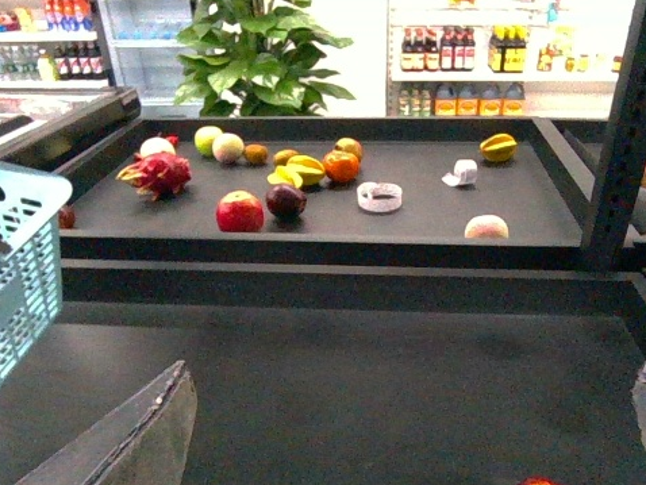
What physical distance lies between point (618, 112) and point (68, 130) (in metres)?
1.27

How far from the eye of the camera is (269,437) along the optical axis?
64.1cm

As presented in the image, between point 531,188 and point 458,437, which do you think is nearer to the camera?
point 458,437

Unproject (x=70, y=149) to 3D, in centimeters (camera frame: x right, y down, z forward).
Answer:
(-64.3, -23.8, 142.1)

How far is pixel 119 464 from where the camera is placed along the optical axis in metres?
0.07

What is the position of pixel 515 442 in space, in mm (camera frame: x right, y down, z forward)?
(223, 232, 603)

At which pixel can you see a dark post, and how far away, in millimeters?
(635, 97), 689 millimeters

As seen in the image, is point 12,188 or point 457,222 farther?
point 457,222

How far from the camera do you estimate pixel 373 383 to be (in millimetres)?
709

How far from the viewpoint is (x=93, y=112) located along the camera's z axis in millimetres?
1534

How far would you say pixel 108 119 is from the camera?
160.3cm

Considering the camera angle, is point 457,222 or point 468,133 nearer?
point 457,222

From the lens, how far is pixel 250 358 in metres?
0.77

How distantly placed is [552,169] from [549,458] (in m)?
0.87

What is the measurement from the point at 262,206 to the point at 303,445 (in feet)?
2.28

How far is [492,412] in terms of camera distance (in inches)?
25.45

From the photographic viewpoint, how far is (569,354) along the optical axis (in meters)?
0.73

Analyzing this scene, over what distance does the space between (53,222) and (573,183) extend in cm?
98.1
